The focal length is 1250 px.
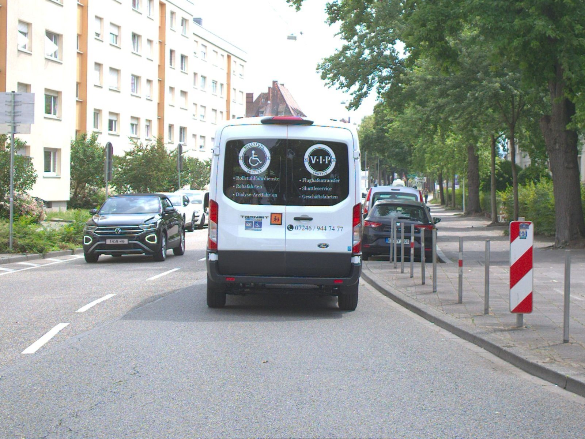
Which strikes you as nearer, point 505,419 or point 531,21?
point 505,419

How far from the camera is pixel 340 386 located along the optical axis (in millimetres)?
10098

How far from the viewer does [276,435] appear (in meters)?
7.97

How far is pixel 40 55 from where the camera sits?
56608 millimetres

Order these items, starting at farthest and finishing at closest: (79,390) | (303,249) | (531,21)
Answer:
(531,21) > (303,249) > (79,390)

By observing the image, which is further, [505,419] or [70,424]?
[505,419]

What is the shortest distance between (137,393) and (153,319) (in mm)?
5477

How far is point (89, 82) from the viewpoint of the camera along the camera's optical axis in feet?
240

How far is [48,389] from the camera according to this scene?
9.51 m

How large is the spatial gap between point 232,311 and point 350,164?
251 centimetres

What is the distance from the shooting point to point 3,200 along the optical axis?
158ft

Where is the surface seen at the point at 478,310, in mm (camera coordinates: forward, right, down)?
(15908, 2358, 1148)

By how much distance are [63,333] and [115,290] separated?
20.1 ft

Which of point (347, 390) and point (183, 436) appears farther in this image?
point (347, 390)

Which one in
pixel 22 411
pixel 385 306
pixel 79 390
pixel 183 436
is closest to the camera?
pixel 183 436

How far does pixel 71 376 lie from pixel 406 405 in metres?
2.82

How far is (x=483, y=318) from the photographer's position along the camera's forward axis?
14972mm

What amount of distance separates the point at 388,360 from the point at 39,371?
10.8 feet

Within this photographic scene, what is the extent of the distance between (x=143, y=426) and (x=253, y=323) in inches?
265

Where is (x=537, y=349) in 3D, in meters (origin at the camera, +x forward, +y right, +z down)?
(11.90, 2.33, 1.22)

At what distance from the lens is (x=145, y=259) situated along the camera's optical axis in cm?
2853

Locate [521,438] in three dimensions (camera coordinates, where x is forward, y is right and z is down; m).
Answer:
(7.99, 1.46, 1.39)

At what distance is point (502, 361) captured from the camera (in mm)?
11900
